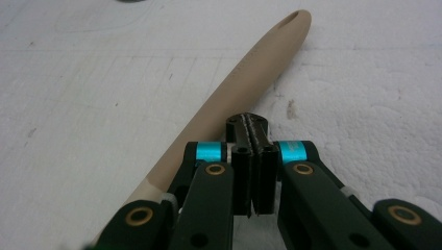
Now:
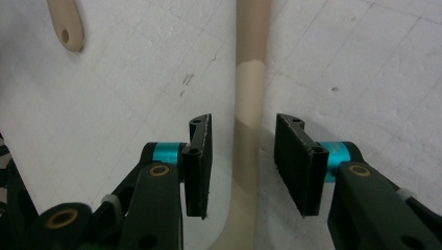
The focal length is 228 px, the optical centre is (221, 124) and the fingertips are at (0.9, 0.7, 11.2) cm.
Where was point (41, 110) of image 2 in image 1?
out of view
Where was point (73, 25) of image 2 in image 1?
out of view
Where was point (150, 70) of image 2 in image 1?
[5, 136]
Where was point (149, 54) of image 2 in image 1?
[6, 126]
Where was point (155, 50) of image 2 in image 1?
[11, 123]
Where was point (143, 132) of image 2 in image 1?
out of view
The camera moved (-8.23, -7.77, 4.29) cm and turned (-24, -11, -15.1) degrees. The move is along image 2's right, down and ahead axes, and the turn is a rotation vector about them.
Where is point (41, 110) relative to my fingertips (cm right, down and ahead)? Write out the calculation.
In image 1: out of view, so can't triangulate
Estimated depth ≈ 21.2 cm
Right of the camera ≈ -17.0 cm
Down from the camera ≈ -1.3 cm
Offset = (right, down, depth) - fingertips = (-17.0, -1.3, 21.2) - (0.9, 0.7, 11.2) = (-17.9, -2.0, 10.0) cm
Would the fingertips close on that exact spot? no
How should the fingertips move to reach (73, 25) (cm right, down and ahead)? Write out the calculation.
In image 1: out of view, so can't triangulate
Estimated depth ≈ 19.0 cm
Right of the camera ≈ -12.5 cm
Down from the camera ≈ -8.4 cm
Offset = (right, down, depth) - fingertips = (-12.5, -8.4, 19.0) - (0.9, 0.7, 11.2) = (-13.4, -9.1, 7.8) cm
Would the fingertips close on that exact spot? no
